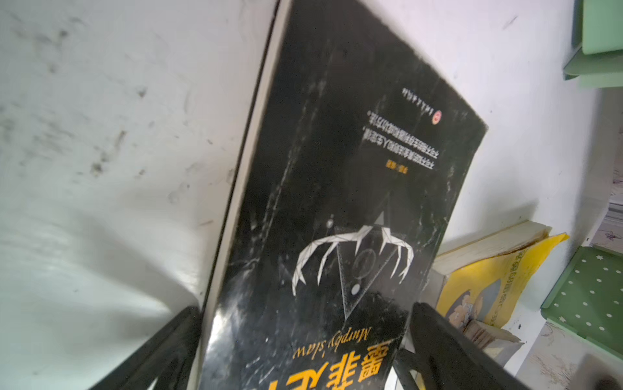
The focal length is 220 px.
<question>I'm aiming for the book seen at [364, 136]: left or right from here?
A. left
B. right</question>
<answer>B.</answer>
<question>how far in front of the tool tip is the book seen at [364, 136], along the approach
A. 0.034 m
B. 0.021 m</question>
<answer>A.</answer>
<question>Do the fingers need to come up or go down in the wrist cam's view to aim at the book seen at [364, 136]?
A. down
B. up</question>
<answer>B.</answer>
